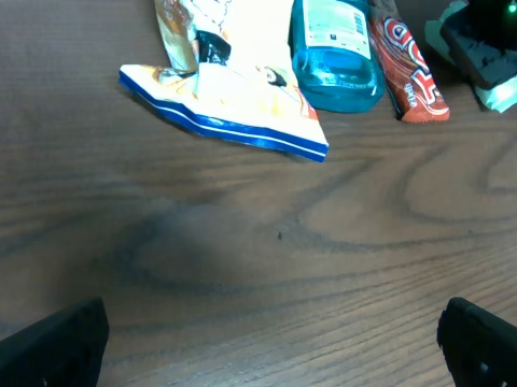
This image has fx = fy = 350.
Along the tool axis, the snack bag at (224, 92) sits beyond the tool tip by 0.13 m.
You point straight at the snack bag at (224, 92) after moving 0.03 m left and 0.04 m up.
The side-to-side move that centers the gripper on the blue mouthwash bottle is 0.05 m right.
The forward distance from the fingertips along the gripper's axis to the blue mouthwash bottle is 0.22 m.
